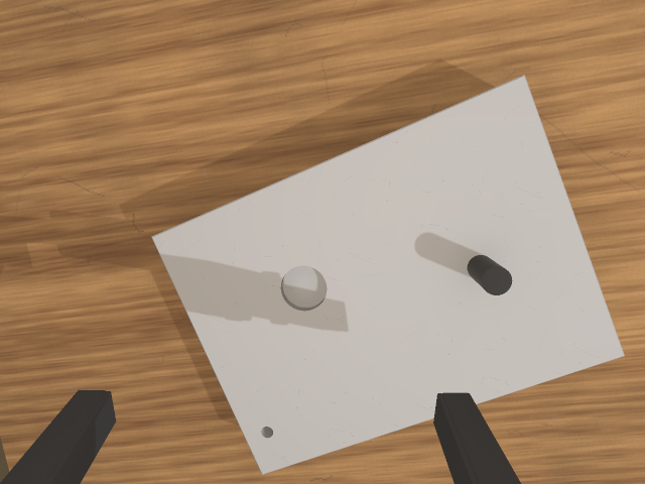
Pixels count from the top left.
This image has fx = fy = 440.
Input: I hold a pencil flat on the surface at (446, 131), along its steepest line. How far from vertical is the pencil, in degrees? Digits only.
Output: 90
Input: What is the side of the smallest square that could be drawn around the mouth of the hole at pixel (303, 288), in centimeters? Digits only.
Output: 1.8
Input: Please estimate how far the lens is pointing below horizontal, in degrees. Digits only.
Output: 80
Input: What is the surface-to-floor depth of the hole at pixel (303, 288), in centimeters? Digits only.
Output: 0.4
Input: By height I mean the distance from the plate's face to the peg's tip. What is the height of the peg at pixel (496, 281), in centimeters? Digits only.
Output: 2.1
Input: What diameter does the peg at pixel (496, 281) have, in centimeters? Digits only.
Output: 1.0
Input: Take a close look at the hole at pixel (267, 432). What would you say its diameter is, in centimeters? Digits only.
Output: 0.5
